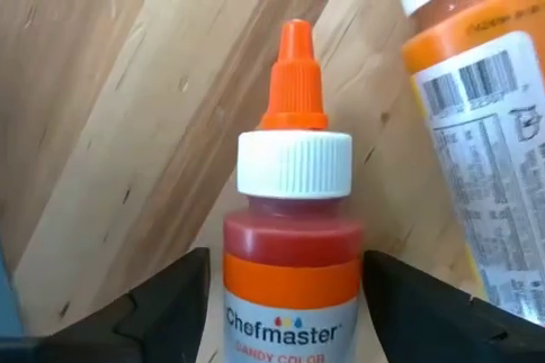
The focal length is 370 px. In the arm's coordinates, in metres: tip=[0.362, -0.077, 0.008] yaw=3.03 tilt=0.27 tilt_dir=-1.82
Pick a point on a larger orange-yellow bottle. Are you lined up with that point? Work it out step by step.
Larger orange-yellow bottle: pixel (506, 157)
Going straight down, the gripper lands at: (293, 268)
Gap right in the picture: about 0.041 m
Gap up in the picture: about 0.032 m
Picture right, in the arm's axes = (cos(yaw), sin(yaw)) = (cos(3.03), sin(3.03)) = (-0.994, 0.111)
Picture up, in the arm's axes = (-sin(yaw), cos(yaw)) = (-0.111, -0.994)
Move = gap right * picture right + gap up * picture up = 0.041 * (-0.994, 0.111) + 0.032 * (-0.111, -0.994) = (-0.044, -0.027) m
Goal = tip + move = (0.362, -0.077) + (-0.044, -0.027) = (0.318, -0.104) m
Distance to move = sqrt((-0.044)^2 + (-0.027)^2) = 0.052 m
Lined up (within 0.02 m)? 0.052 >= 0.02, so no
